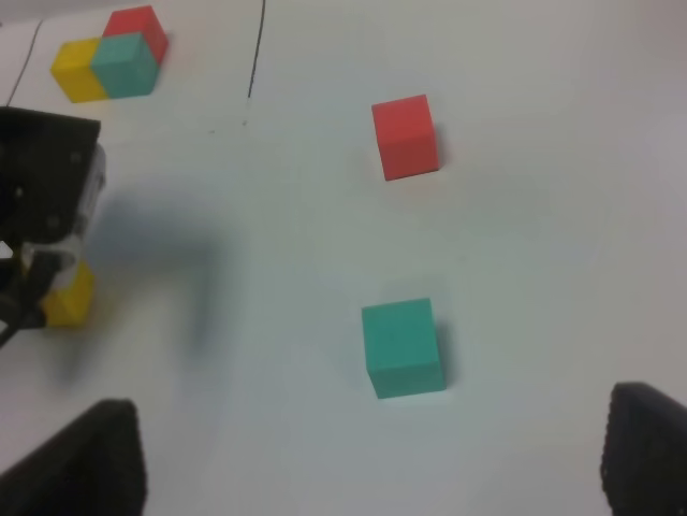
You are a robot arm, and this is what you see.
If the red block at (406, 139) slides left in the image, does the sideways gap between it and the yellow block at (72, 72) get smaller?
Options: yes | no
yes
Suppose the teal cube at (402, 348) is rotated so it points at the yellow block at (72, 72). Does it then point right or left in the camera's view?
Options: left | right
left
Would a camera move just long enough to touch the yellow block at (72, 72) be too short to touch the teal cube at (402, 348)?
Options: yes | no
no
